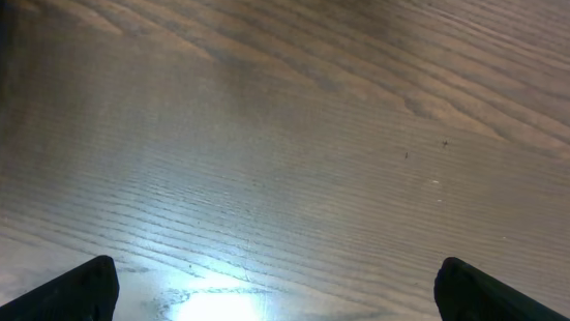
| the surface at (302, 222) depth from viewpoint | 29.5 cm |
| direct distance the surface at (548, 255)–the surface at (302, 222) | 24.9 cm |
| the surface at (548, 255) distance to camera | 33.4 cm |
